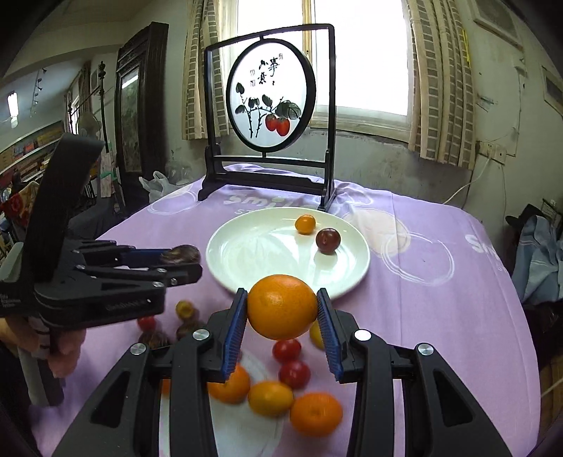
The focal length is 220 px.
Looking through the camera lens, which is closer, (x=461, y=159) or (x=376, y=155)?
(x=461, y=159)

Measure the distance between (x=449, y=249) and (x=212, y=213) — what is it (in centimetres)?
52.3

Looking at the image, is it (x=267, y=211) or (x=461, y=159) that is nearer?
(x=267, y=211)

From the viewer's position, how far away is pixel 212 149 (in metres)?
0.564

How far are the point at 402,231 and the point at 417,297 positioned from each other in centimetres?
17.6

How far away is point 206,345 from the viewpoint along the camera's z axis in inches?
2.83

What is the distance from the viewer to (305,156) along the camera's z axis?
111.0cm

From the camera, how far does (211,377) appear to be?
63 millimetres

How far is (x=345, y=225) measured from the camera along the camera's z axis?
388 mm

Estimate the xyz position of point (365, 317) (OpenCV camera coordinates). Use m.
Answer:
(0.106, 0.100, 0.251)

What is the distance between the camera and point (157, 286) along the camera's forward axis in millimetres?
109

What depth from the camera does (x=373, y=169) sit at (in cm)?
99.8

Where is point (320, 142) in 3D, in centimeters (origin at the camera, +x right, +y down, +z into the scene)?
(19.4, -50.3, 103.6)

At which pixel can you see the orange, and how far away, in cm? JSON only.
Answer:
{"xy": [281, 307], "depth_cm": 10.0}

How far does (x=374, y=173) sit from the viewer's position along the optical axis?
1.006 metres

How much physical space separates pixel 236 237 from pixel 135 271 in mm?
275

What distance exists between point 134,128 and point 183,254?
1.674m
